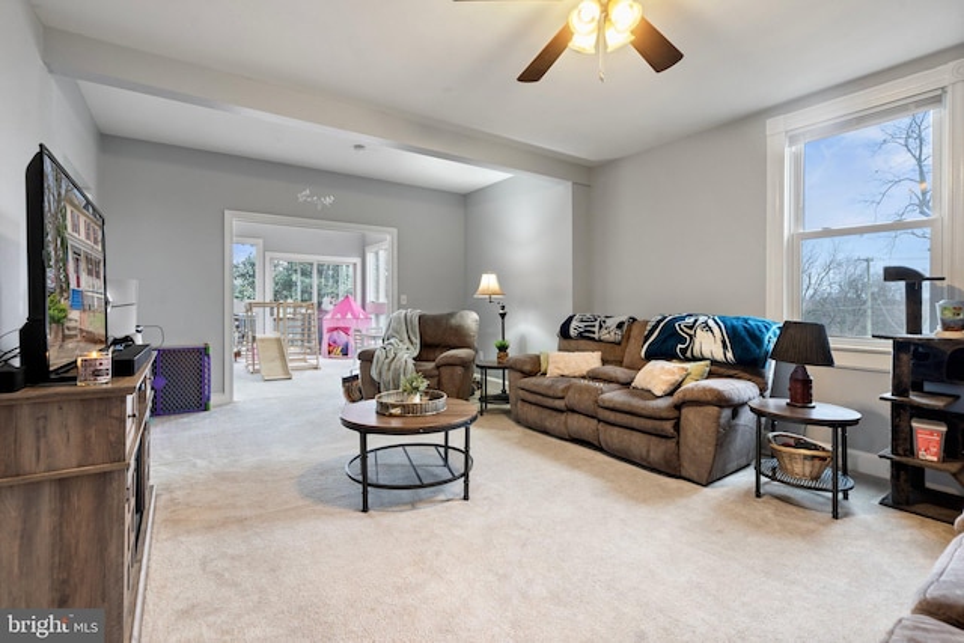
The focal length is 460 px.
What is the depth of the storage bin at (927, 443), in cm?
243.9
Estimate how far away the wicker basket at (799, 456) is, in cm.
260.2
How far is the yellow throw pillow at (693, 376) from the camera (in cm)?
326.4
